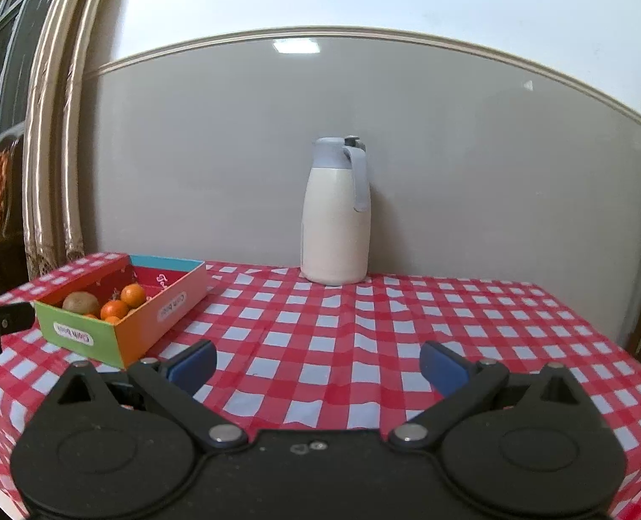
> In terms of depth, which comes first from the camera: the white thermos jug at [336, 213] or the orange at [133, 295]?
The orange
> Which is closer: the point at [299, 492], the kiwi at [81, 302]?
The point at [299, 492]
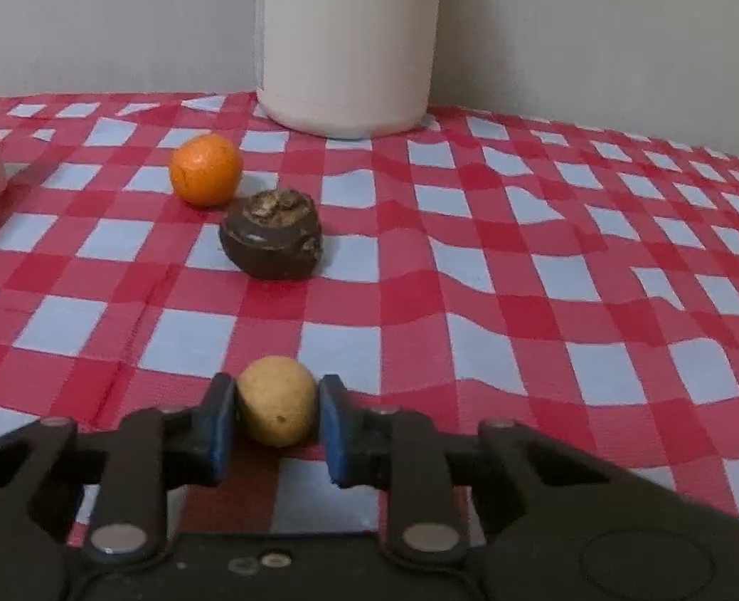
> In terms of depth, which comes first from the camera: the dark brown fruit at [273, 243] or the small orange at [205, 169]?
The dark brown fruit
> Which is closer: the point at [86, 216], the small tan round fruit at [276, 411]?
The small tan round fruit at [276, 411]
